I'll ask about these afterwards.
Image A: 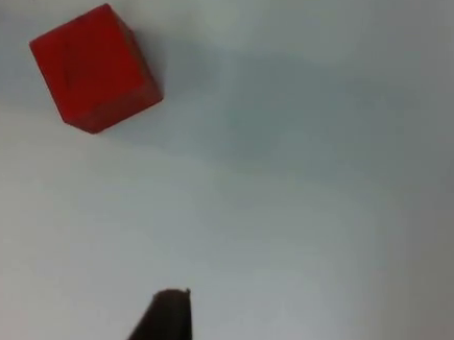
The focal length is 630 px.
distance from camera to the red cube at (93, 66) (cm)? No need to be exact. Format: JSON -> {"value_cm": 34}
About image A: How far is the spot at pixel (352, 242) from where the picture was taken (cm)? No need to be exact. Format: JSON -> {"value_cm": 36}
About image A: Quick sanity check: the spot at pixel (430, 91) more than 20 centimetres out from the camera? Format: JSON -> {"value": true}
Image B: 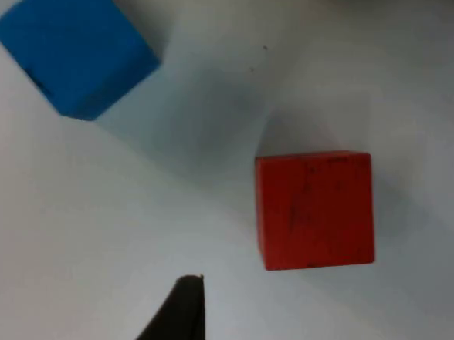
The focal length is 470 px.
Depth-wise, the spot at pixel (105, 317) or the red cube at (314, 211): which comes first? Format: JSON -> {"value": "red cube at (314, 211)"}
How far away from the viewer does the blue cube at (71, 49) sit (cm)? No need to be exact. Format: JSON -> {"value_cm": 20}
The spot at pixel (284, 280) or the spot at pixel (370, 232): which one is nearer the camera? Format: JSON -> {"value": "spot at pixel (370, 232)"}
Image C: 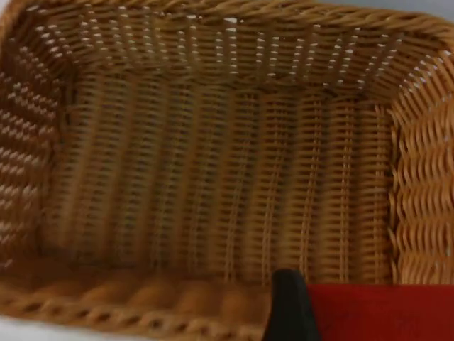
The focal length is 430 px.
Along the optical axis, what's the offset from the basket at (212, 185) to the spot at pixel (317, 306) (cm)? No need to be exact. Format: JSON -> {"value_cm": -18}
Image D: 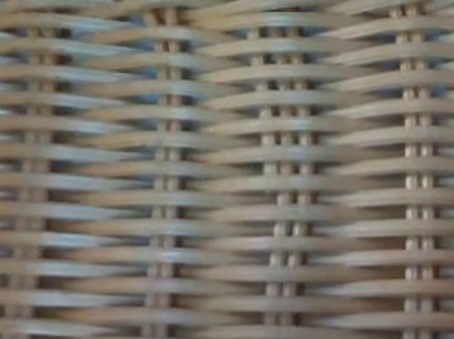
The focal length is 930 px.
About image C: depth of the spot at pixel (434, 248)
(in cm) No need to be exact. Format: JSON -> {"value_cm": 24}
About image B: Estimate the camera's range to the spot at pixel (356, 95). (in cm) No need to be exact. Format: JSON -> {"value_cm": 26}
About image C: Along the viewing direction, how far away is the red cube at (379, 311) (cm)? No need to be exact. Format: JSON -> {"value_cm": 11}
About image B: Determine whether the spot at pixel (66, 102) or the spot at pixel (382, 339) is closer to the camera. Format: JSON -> {"value": "spot at pixel (66, 102)"}
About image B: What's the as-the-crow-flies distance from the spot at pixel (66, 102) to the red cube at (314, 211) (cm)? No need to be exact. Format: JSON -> {"value_cm": 12}
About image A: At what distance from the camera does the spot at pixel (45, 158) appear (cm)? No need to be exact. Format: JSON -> {"value_cm": 39}
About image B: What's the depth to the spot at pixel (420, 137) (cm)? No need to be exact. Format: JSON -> {"value_cm": 26}
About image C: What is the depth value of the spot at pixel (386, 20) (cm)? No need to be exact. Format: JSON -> {"value_cm": 25}
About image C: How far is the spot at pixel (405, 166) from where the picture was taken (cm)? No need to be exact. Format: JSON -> {"value_cm": 28}
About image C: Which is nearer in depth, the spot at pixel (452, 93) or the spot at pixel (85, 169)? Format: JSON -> {"value": "spot at pixel (452, 93)"}
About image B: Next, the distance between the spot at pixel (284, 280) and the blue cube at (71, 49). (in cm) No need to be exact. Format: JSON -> {"value_cm": 16}
